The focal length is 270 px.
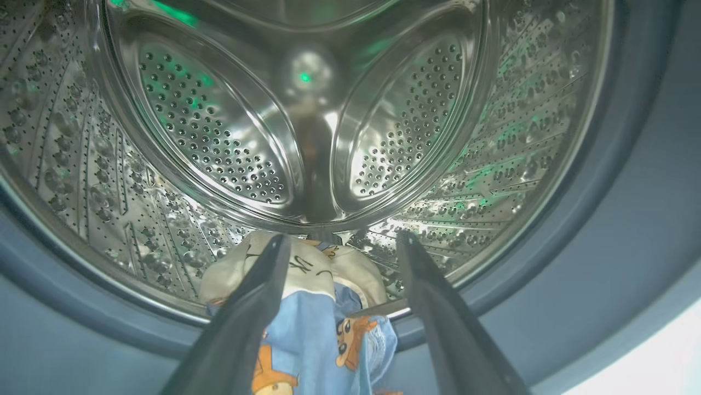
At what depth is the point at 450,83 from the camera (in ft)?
1.26

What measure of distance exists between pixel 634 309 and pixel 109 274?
277 mm

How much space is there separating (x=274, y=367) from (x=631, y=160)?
0.715 feet

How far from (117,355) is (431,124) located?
0.43 metres

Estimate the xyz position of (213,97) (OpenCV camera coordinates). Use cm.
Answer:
(-18.7, -15.6, 36.2)

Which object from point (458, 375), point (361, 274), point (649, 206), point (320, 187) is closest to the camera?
point (458, 375)

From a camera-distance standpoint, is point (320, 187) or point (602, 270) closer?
point (602, 270)

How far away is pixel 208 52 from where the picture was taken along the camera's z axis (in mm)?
331

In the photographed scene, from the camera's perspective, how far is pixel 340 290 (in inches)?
10.43

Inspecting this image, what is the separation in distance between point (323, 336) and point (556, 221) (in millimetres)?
160

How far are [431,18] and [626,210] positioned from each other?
12.92 inches

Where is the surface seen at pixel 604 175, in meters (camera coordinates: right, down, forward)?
(0.125, -0.019, 0.128)

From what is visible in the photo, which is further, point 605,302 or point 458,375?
point 605,302

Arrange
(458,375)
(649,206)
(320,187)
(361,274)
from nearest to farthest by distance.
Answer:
(458,375) → (649,206) → (361,274) → (320,187)

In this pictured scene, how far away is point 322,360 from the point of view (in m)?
0.17

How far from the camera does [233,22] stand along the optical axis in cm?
30.8

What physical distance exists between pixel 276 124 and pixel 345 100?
0.10 m

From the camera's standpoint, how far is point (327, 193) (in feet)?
1.49

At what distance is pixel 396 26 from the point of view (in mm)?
332

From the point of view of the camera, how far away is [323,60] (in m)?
0.34

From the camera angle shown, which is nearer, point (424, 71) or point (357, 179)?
point (424, 71)

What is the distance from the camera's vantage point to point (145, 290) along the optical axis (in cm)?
17.5

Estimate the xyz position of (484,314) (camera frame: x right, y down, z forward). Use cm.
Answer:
(8.7, 6.6, 17.3)
